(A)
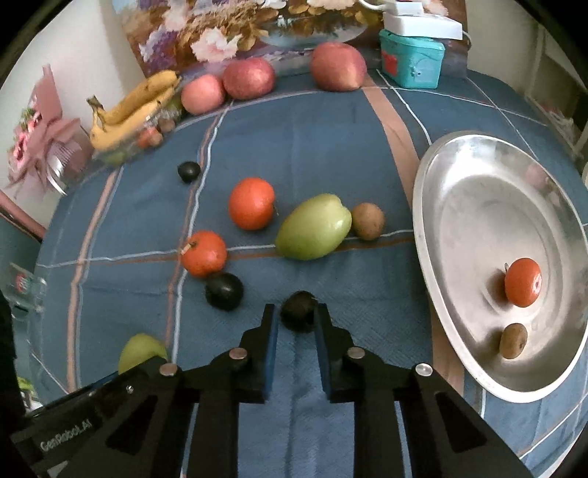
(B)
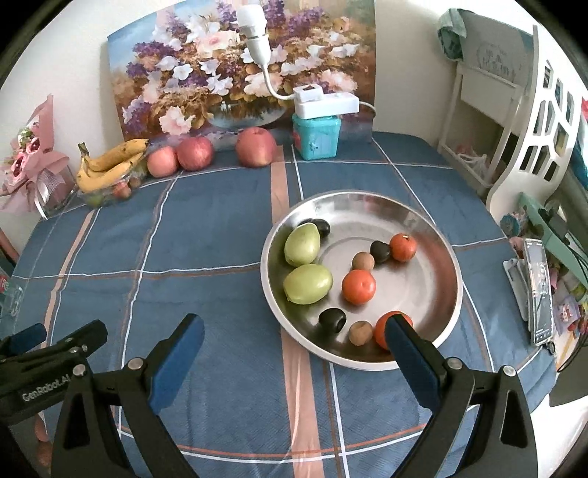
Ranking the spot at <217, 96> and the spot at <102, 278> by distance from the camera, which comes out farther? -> The spot at <217, 96>
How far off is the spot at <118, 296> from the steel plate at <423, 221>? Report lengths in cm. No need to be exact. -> 43 centimetres
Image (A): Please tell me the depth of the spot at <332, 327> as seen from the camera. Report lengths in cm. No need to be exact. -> 10 centimetres
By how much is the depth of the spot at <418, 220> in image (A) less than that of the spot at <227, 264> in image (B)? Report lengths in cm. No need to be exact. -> 15 centimetres
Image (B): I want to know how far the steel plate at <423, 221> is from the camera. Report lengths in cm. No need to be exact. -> 27 centimetres
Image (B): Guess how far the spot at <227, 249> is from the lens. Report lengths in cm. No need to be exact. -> 28 centimetres
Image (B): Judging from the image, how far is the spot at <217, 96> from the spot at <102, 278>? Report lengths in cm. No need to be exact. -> 40 centimetres
